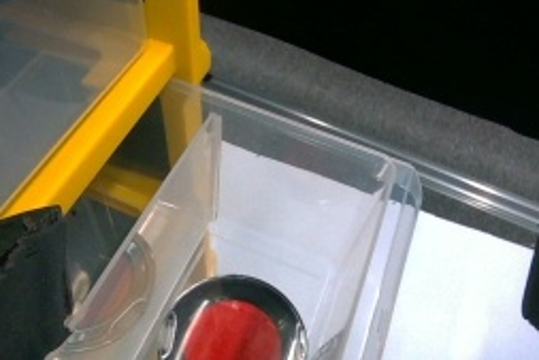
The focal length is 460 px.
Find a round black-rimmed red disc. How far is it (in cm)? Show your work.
Position in the image: (233, 350)
Endpoints: (160, 349), (305, 349)
Size in pixels = 305 − 160 = 145 px
Physical size ≈ 5.9 cm
Depth = focal length × physical size / size in pixels = 460 × 5.9 / 145 = 18.7 cm
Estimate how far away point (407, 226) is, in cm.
15.0
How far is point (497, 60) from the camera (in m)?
1.103
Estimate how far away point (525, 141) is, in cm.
129.5
